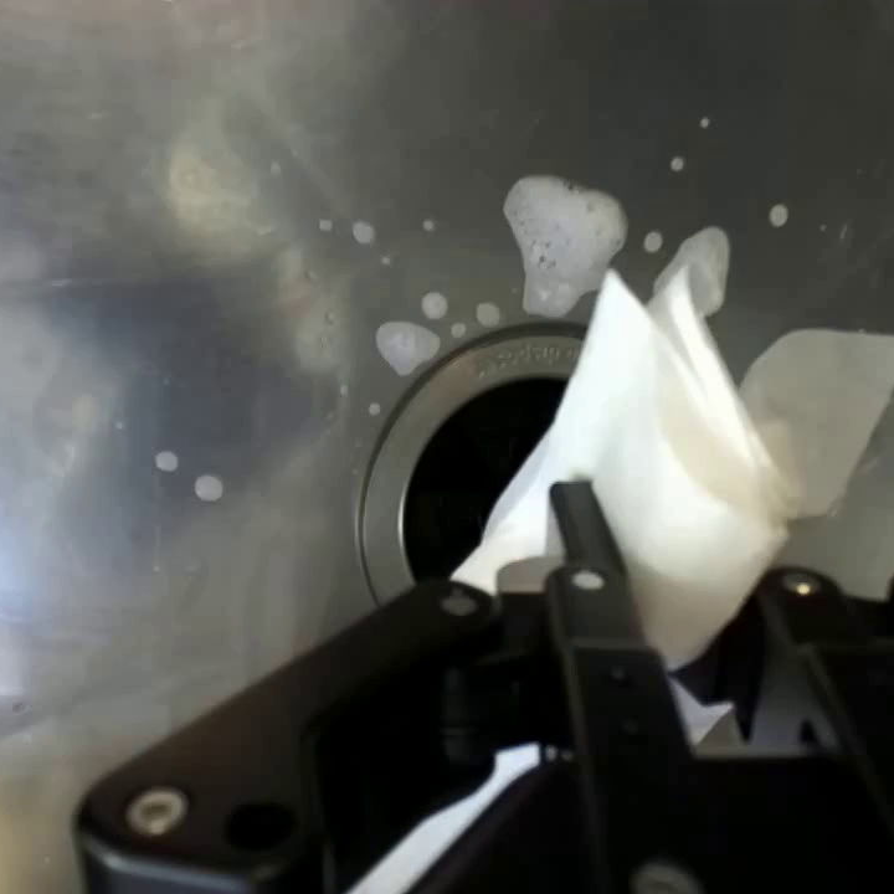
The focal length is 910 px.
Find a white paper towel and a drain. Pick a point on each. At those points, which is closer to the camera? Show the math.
White paper towel: at (653, 436), depth ≈ 14.1 cm
Drain: at (465, 430), depth ≈ 27.0 cm
Depths: 14.1 < 27.0
Answer: white paper towel
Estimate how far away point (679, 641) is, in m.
0.13
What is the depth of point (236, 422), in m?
0.25
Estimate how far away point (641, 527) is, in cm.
14.3
